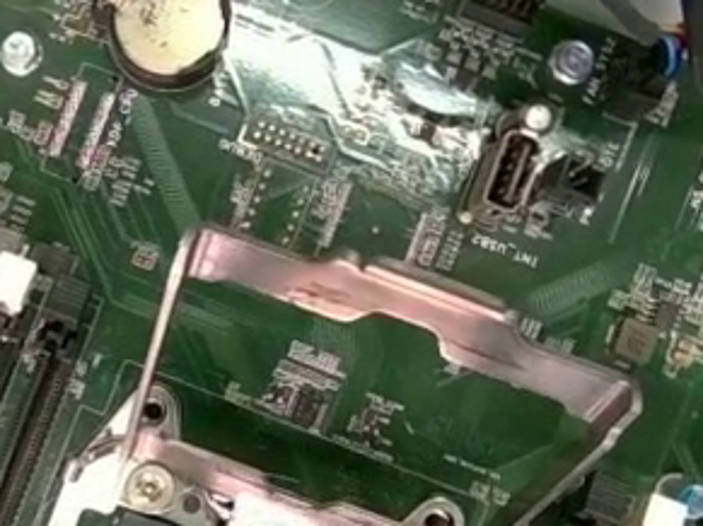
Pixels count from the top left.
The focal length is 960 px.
Q: What distance is the green motherboard at [380, 92] from the camera at?
a: 37.6 cm b: 18.3 cm
A: b: 18.3 cm
Q: How far does the camera sit from the cpu cover at [404, 314]?
a: 18.0 cm b: 12.1 cm
A: a: 18.0 cm
Q: distance camera the point at [436, 440]
a: 17.7 cm b: 9.8 cm
A: a: 17.7 cm
Q: Camera-to-point at [353, 102] range?
a: 18.2 cm b: 33.3 cm
A: a: 18.2 cm
Q: Tell me if the point at [370, 314] is nearer to the camera than 33 cm.
a: No b: Yes
A: b: Yes
